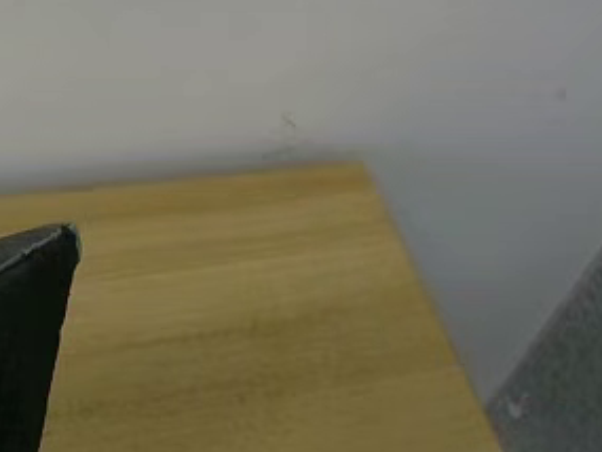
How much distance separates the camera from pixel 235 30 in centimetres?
21.3

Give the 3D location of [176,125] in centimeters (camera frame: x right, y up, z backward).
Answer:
(-3.5, 2.8, -23.1)

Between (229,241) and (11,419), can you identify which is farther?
(229,241)

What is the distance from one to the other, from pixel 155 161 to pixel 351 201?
0.206ft

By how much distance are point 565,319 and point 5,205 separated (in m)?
0.300

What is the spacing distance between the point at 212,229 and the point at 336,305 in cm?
4.2

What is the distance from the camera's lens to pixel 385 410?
8.51 inches

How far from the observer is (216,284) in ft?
0.750

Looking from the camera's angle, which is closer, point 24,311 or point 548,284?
point 24,311

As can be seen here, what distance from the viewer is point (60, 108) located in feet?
0.697

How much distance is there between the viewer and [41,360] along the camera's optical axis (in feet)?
0.296

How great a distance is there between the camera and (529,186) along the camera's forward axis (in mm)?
317

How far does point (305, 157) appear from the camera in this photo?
26.1 cm

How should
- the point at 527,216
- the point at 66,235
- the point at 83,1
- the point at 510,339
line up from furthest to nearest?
1. the point at 510,339
2. the point at 527,216
3. the point at 83,1
4. the point at 66,235

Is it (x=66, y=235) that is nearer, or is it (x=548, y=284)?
(x=66, y=235)

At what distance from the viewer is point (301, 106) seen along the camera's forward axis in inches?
9.54

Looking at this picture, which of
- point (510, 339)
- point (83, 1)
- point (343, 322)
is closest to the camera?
point (83, 1)

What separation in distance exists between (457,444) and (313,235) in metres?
0.072

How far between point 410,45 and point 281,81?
40 mm

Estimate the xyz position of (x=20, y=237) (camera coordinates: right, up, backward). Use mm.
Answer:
(-32, -1, -95)

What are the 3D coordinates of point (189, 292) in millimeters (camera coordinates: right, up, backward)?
(-30, -18, -225)

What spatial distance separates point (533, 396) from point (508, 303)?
0.393 feet

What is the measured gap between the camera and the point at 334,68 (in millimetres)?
235
